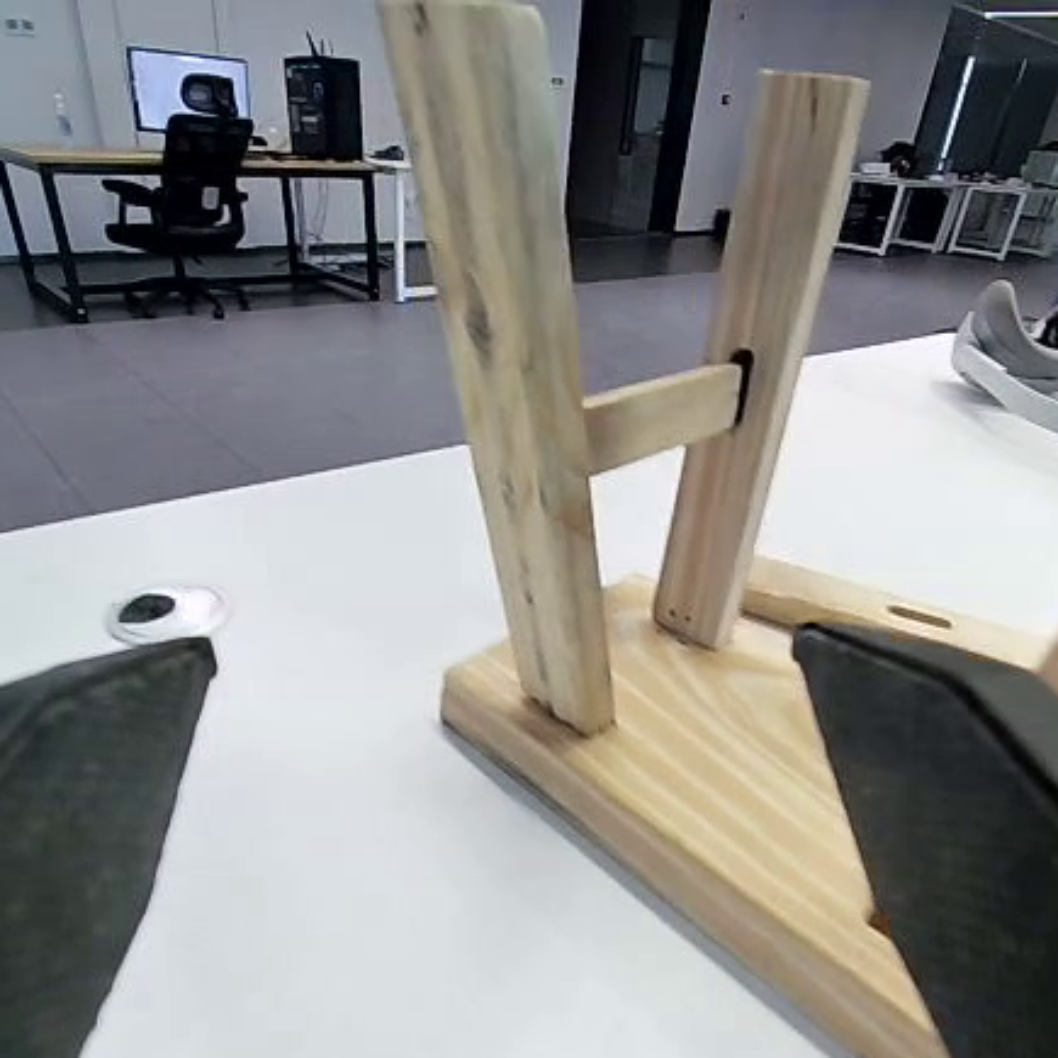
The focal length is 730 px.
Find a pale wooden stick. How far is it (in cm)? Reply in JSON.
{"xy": [789, 205], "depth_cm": 21.0}
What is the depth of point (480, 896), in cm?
21.8
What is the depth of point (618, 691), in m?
0.266
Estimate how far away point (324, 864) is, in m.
0.226
